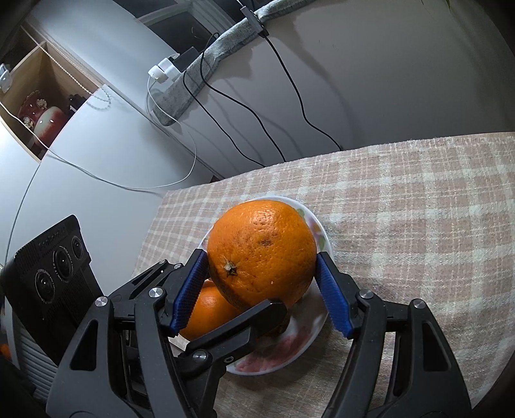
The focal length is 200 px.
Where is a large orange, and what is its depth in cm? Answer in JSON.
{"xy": [261, 247], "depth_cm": 9.5}
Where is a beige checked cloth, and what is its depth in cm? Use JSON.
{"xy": [417, 218], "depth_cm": 12.6}
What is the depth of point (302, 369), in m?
0.117
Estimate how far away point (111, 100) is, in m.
0.410
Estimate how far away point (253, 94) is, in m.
0.371
